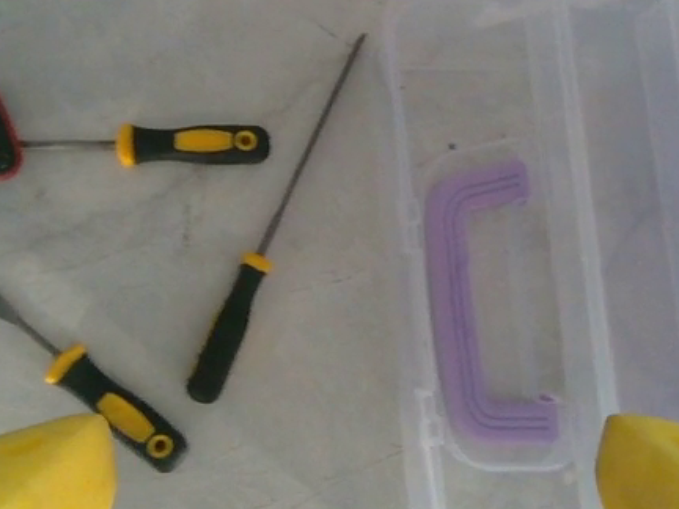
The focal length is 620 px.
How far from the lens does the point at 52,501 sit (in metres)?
0.08

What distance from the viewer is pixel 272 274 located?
0.873 feet

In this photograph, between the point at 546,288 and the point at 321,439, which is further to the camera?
the point at 546,288

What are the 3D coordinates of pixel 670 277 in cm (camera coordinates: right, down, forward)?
(17.6, 1.2, 32.5)

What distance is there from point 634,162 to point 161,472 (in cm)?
27.5

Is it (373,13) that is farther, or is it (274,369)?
(373,13)

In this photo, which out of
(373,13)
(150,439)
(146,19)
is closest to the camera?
(150,439)

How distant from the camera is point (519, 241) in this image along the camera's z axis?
30.1 cm

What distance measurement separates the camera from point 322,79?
278 mm

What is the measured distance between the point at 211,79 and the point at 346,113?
6.2 cm

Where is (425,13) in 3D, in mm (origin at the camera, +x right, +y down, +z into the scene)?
(42, -119, 296)

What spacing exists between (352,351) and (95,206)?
4.86 inches

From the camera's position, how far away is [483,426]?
28.8cm

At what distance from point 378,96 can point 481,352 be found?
0.424 feet

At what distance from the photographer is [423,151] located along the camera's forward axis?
290 mm

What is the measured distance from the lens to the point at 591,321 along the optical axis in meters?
0.17

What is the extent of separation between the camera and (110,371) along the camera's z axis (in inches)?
9.68

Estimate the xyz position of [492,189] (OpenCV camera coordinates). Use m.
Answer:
(0.075, -0.032, 0.298)

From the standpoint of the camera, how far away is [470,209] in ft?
0.96

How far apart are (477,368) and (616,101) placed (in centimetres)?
16.4

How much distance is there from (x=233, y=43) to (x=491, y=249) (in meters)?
0.15

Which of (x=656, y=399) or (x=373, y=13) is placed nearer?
(x=373, y=13)

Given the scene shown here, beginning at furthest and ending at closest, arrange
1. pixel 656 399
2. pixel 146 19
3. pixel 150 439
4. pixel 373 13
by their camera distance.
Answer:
pixel 656 399
pixel 373 13
pixel 146 19
pixel 150 439
